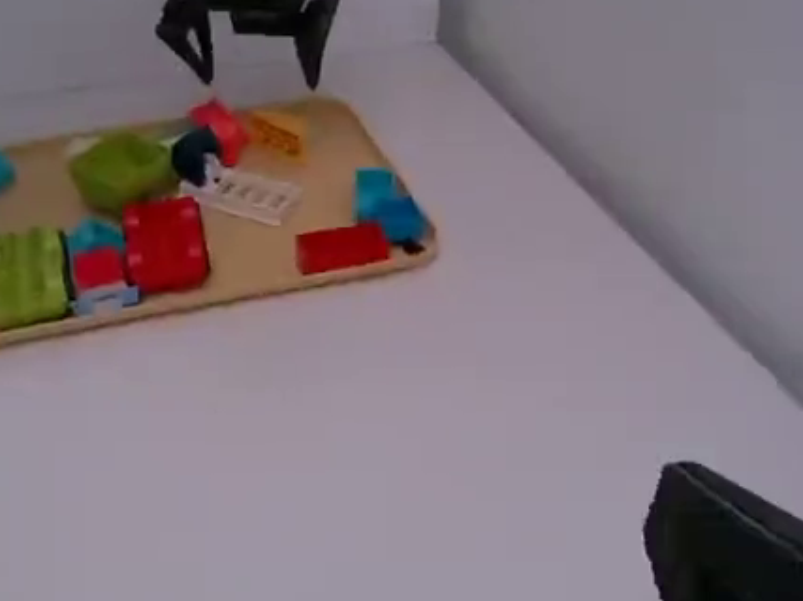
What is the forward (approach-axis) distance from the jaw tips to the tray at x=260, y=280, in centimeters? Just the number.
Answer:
40.4
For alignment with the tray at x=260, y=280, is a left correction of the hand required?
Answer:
Yes.
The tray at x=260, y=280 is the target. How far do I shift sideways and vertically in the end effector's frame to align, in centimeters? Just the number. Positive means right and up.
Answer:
[-3.0, -19.1]
